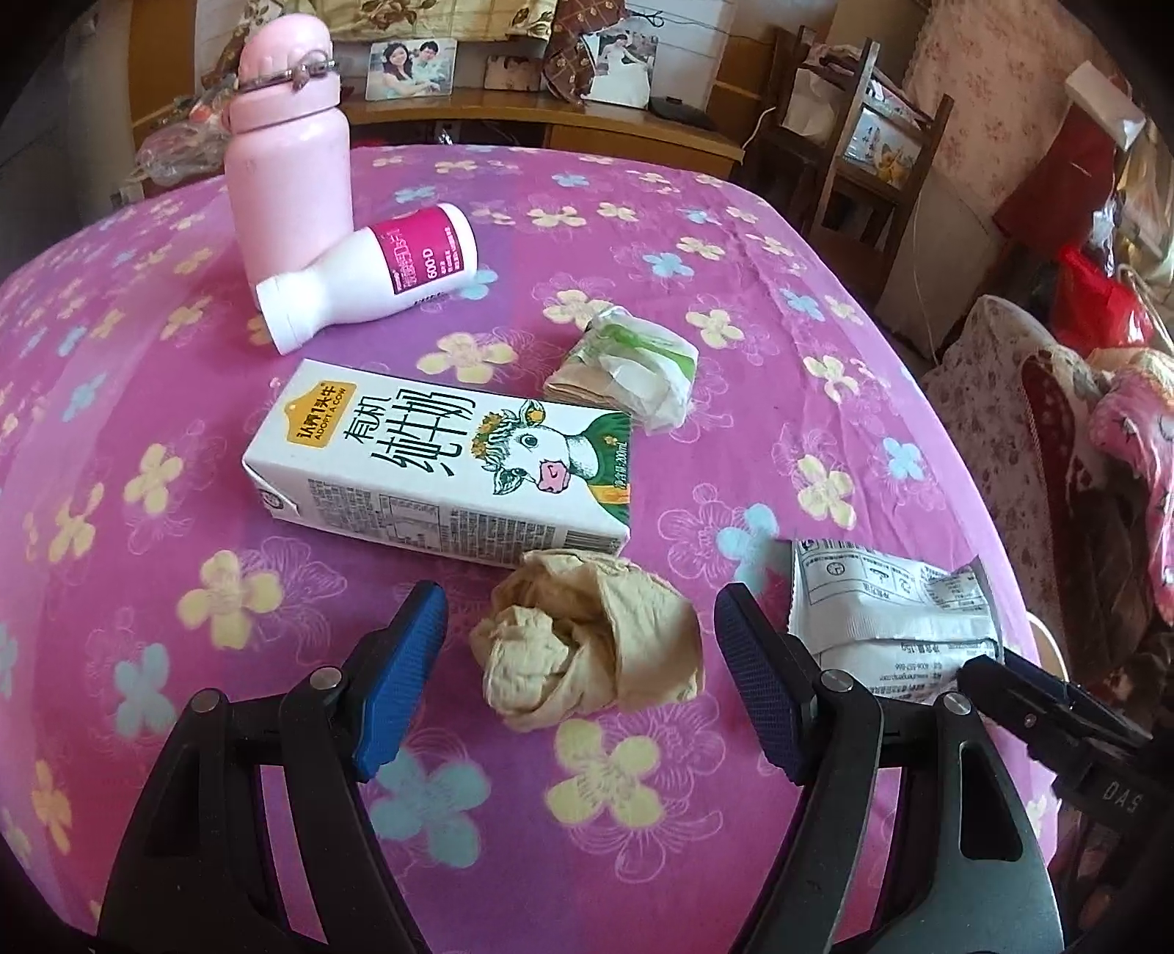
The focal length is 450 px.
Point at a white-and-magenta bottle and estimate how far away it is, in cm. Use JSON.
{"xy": [375, 276], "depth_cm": 17.7}
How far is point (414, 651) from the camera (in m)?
0.09
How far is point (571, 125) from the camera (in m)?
0.90
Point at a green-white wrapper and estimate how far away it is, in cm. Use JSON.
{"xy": [632, 368], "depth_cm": 15.9}
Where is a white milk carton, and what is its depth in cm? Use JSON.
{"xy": [441, 467], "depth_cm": 11.9}
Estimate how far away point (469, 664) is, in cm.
12.6
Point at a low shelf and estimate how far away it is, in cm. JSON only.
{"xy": [549, 119], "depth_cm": 88.6}
